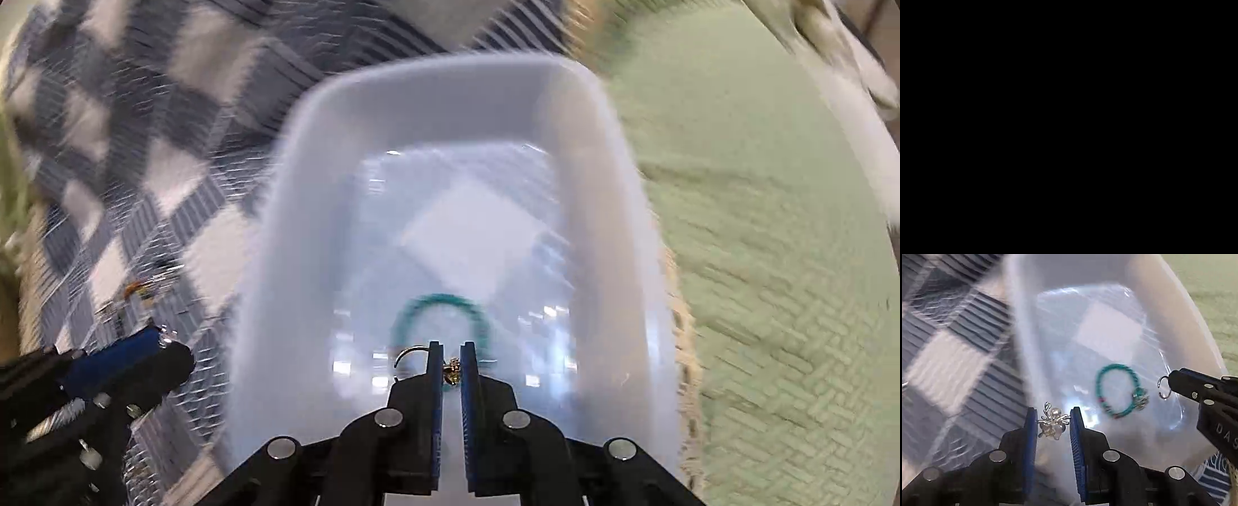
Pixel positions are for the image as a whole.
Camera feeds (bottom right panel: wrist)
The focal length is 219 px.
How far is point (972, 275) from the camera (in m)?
0.263
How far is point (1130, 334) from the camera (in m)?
0.282
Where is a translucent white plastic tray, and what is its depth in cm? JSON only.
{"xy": [1022, 322], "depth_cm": 19.5}
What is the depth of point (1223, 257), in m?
0.260
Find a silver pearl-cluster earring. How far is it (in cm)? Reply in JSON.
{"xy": [1052, 421], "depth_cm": 12.5}
